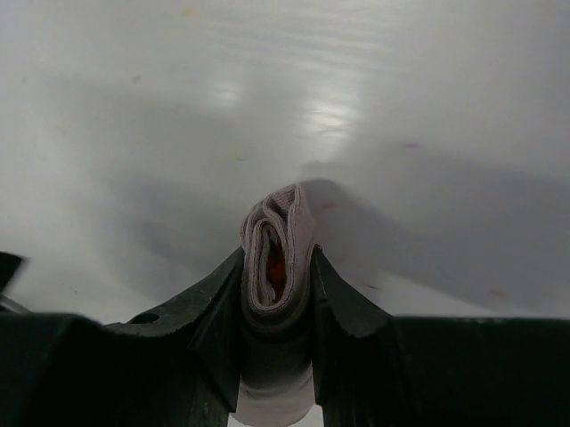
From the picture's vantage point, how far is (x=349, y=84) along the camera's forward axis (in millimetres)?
118

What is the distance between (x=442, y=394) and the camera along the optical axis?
0.096 ft

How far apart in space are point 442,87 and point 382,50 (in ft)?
0.072

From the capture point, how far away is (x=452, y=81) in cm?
10.5

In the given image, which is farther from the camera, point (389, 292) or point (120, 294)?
point (120, 294)

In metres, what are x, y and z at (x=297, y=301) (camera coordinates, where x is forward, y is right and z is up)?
(0.120, 0.002, -0.031)

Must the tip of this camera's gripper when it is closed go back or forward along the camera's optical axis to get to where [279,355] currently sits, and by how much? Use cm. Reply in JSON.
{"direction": "back", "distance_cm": 3.4}

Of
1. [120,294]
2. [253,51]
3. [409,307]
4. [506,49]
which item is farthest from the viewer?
[120,294]

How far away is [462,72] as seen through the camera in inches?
4.04

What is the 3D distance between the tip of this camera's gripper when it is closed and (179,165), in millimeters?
69

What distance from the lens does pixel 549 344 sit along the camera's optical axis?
0.032m

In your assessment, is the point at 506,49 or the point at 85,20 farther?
the point at 85,20

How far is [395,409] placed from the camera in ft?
0.101

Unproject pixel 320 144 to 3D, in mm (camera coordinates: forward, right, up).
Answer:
(134, 11, 26)

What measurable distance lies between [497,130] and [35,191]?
0.285 metres

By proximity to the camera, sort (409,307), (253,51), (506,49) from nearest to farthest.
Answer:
(506,49) → (253,51) → (409,307)

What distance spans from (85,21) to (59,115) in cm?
6.3

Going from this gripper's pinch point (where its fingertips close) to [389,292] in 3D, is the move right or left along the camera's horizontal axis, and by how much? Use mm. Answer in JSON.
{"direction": "right", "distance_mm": 48}

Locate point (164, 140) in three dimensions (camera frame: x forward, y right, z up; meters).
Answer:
(0.168, -0.062, 0.035)

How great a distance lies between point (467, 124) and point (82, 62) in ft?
0.567

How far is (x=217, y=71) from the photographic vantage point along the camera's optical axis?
0.138 m

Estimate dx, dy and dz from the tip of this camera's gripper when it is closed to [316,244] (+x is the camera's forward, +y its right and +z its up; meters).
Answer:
(0.003, 0.016, 0.004)

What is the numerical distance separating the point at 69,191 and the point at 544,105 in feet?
0.835

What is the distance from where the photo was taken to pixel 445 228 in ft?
0.419

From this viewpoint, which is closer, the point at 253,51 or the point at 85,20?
the point at 253,51

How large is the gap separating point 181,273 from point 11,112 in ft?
0.475

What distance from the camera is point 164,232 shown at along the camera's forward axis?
20.3 centimetres
